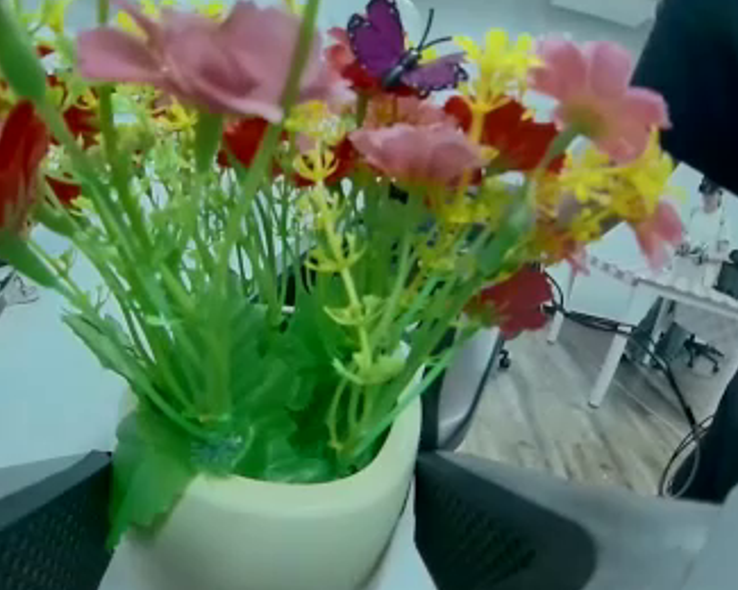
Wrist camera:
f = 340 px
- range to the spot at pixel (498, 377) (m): 1.91
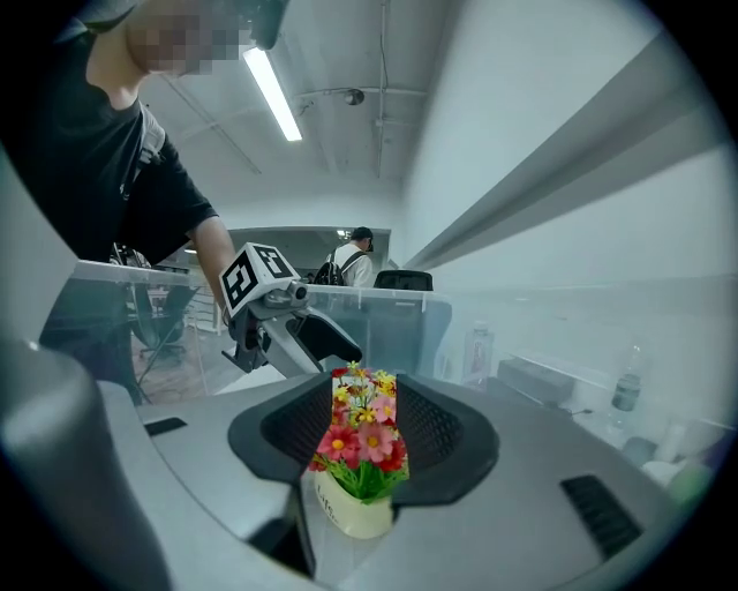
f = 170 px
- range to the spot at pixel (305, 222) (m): 2.88
